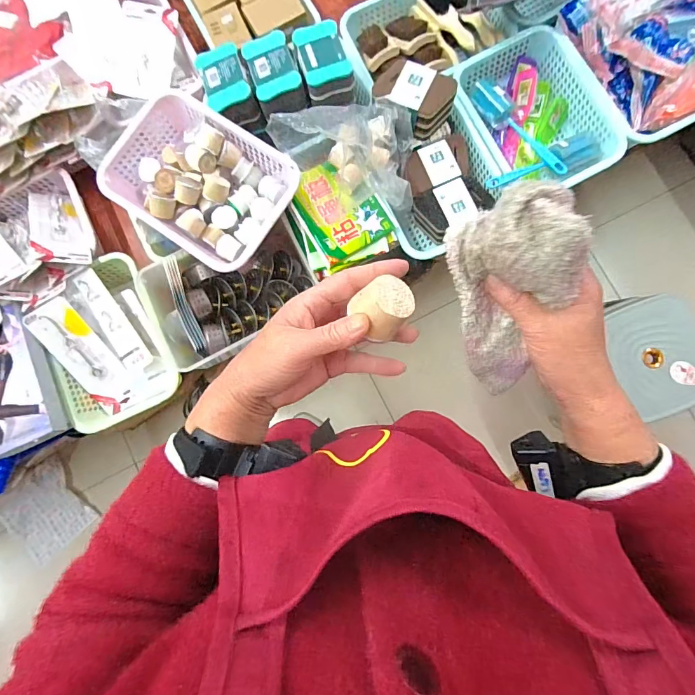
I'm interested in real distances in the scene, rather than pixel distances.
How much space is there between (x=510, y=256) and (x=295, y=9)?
834mm

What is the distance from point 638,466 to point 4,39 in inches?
57.54

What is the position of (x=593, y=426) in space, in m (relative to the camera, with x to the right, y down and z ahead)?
(0.178, 0.057, 0.290)

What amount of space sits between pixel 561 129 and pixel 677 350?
564 millimetres

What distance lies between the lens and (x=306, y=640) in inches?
6.56

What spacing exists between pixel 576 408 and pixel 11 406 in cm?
87.8

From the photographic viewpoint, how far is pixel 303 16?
77.9 cm

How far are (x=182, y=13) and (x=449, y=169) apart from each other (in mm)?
731

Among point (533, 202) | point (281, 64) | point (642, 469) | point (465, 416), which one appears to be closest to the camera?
point (533, 202)

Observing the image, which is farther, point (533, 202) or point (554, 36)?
point (554, 36)

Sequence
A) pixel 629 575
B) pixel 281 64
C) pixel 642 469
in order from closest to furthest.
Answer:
pixel 629 575, pixel 642 469, pixel 281 64

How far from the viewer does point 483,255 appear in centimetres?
27.5

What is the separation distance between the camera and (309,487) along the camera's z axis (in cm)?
24.9

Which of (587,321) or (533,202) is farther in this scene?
(587,321)

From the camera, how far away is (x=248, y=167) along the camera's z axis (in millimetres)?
720

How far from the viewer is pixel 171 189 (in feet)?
2.294

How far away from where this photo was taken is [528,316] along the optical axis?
0.967 ft

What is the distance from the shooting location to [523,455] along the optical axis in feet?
1.062

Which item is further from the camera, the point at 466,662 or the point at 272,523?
the point at 272,523

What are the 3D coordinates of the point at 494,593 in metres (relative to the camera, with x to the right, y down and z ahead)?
(0.068, 0.114, 0.186)

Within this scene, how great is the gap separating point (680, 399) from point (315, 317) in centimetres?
99.2

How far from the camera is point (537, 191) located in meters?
0.258

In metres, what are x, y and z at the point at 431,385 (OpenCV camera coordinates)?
(0.269, 0.122, 1.295)
